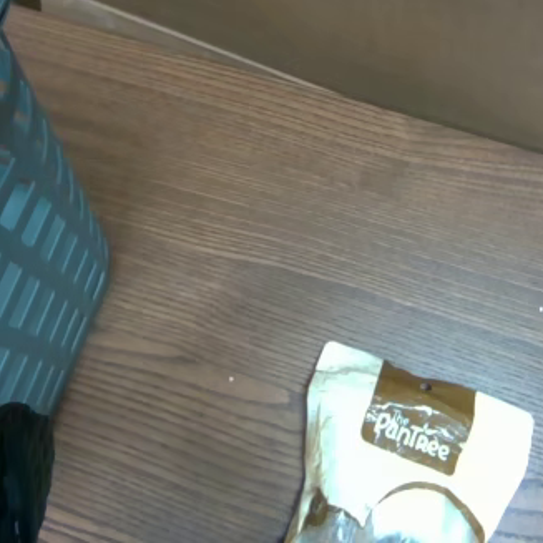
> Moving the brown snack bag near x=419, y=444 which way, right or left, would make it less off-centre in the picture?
left
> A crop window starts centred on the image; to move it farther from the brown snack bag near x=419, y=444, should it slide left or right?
left
